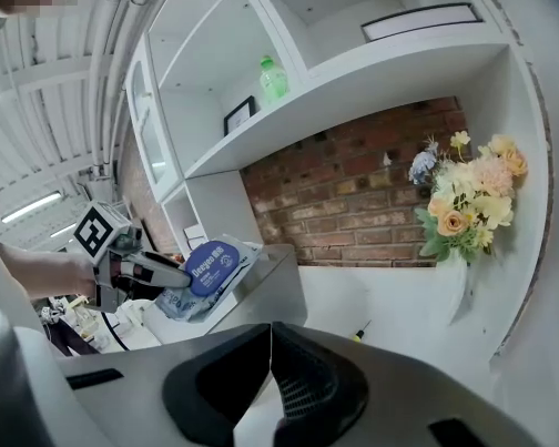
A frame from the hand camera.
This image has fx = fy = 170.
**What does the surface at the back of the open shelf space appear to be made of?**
It appears to be reddish-brown brick, or something made to look like it.

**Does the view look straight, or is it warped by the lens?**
It's warped, with straight edges such as the shelves bending as they would through a wide-angle lens.

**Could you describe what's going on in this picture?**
A hand-held gripper with a black and white marker on it is holding a blue and white package near a white shelving unit. The shelves hold a green bottle and some framed items, and a bunch of flowers stands on the right. Dark gripper fingers poke in at the bottom, and an industrial-looking ceiling shows at the upper left.

**The point at 298,303 or the brick wall seen at 361,194, which one's closer?**
Between the brick wall seen at 361,194 and the point at 298,303, the one more in the foreground is the point at 298,303.

**Depth estimate for the point at 189,183, please. (Unit: inches)**
Measured from the camera, the point at 189,183 is 18.3 in away.

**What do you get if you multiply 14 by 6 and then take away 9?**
You get 75, since 14 times 6 is 84 and 84 minus 9 is 75.

